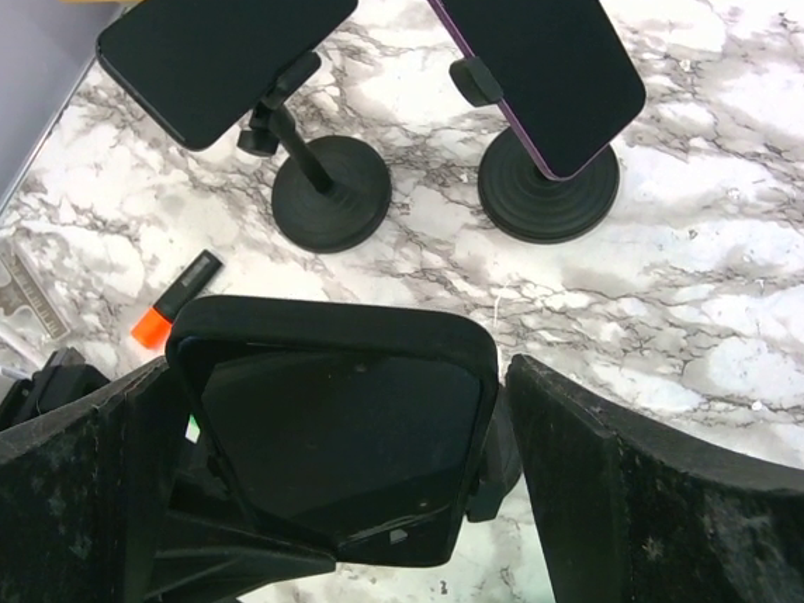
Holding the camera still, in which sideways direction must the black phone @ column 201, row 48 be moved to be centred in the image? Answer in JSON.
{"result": "right"}
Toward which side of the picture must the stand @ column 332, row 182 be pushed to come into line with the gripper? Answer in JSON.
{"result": "right"}
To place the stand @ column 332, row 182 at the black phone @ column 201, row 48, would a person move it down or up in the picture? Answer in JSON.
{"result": "up"}
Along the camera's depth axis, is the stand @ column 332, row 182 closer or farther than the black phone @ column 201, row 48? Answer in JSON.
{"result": "farther"}
